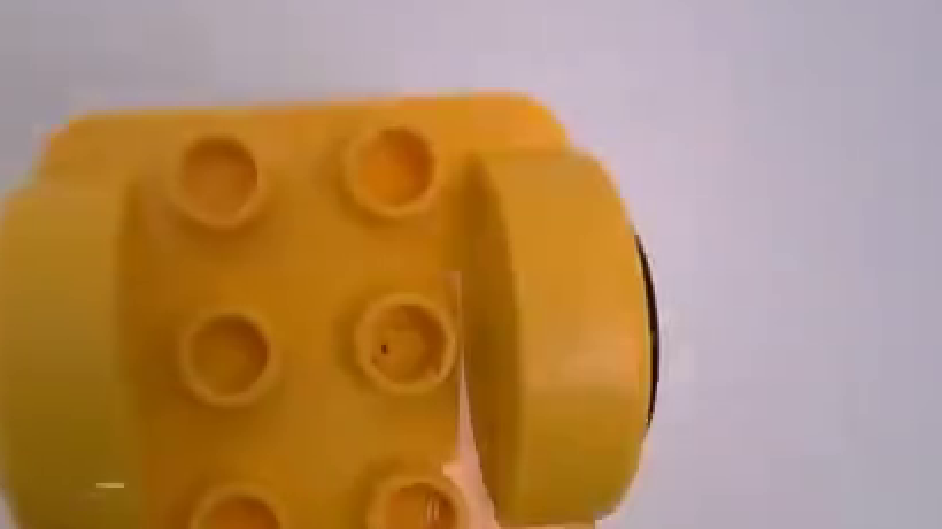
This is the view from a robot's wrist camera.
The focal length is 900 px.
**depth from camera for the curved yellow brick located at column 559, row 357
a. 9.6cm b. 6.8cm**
b

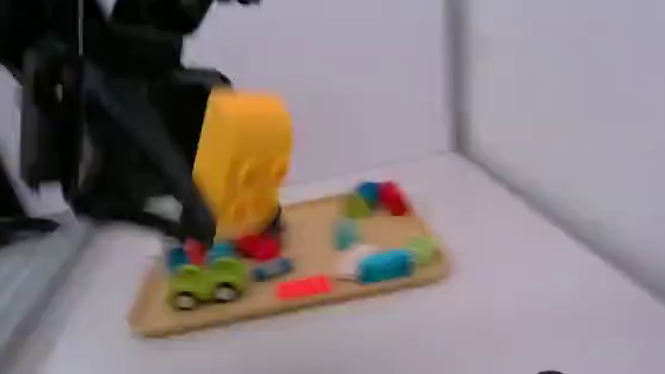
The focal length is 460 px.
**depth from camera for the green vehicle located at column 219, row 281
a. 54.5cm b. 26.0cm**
a

